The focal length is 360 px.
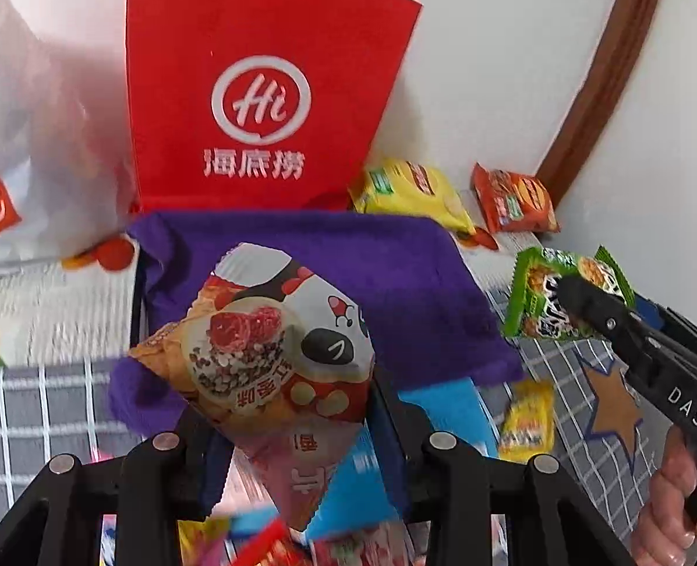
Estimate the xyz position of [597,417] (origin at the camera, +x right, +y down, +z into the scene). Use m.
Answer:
(0.321, 0.165, 0.348)

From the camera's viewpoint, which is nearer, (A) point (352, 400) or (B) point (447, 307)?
(A) point (352, 400)

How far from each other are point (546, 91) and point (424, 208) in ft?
1.13

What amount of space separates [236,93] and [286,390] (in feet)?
0.85

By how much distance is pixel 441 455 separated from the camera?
2.81 inches

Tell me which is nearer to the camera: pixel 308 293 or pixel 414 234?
pixel 308 293

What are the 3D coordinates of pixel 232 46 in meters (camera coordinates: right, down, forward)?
(-0.082, -0.180, 0.218)

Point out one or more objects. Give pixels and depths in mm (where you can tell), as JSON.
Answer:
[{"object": "purple cloth bag", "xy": [310, 262]}, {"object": "red paper bag", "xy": [263, 99], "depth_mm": 265}, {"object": "panda snack packet", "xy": [275, 361], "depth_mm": 76}, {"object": "green packet", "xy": [537, 297], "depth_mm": 174}]

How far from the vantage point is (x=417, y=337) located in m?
0.35

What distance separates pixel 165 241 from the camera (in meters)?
0.29

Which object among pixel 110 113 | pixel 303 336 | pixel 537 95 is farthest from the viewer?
pixel 537 95

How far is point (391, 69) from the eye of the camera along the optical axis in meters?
0.27

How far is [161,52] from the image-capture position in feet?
0.66

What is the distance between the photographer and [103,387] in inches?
8.58

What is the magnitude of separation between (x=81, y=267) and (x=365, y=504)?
1.077 ft

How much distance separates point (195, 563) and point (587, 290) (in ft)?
0.92

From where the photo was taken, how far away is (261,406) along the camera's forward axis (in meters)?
0.08

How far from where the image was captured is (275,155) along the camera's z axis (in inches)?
12.35
